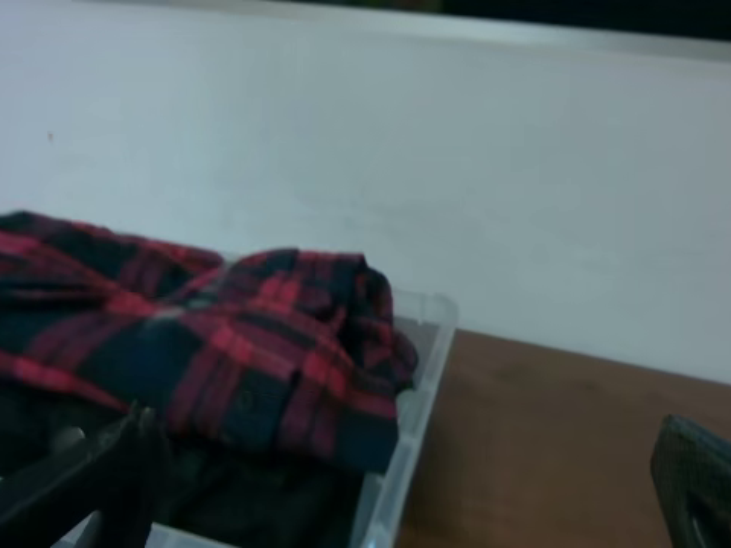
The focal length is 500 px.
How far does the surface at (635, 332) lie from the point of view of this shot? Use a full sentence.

From the lens, the surface at (635, 332) is about 576 mm away.

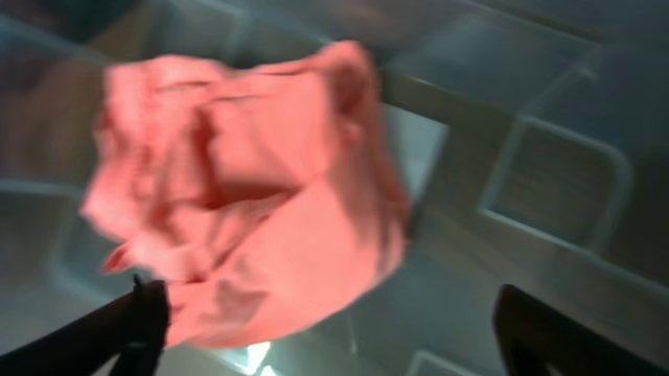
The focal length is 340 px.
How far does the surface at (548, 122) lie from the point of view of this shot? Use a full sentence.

From the lens, the surface at (548, 122) is about 222 mm away.

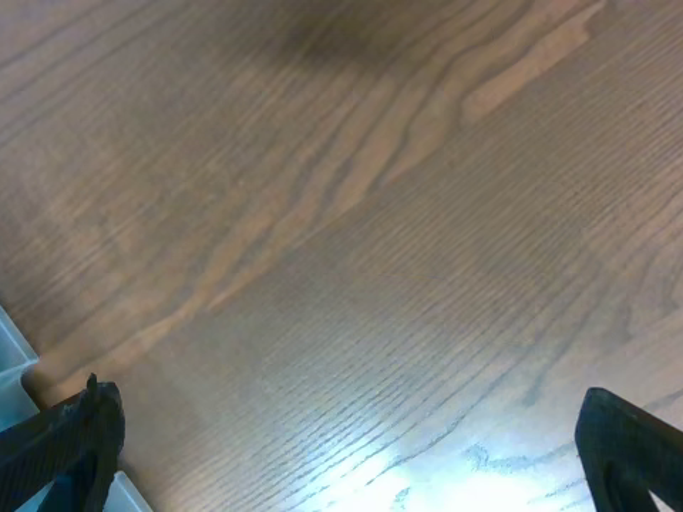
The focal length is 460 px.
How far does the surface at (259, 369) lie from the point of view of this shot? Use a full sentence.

From the lens, the surface at (259, 369) is about 327 mm away.

